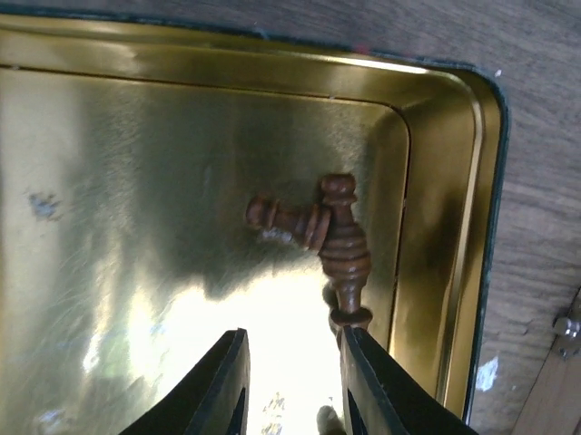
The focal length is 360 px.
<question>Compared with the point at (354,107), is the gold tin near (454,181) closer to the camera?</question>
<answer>Yes.</answer>
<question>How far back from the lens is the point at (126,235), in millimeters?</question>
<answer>The depth is 123 millimeters.</answer>
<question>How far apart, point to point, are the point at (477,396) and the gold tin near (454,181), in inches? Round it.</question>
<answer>roughly 4 inches</answer>
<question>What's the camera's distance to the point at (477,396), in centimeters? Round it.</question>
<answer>15 centimeters, roughly.</answer>
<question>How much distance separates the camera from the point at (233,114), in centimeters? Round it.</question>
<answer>Roughly 12 centimeters.</answer>
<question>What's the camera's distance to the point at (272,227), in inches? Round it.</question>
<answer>I'd estimate 5 inches.</answer>
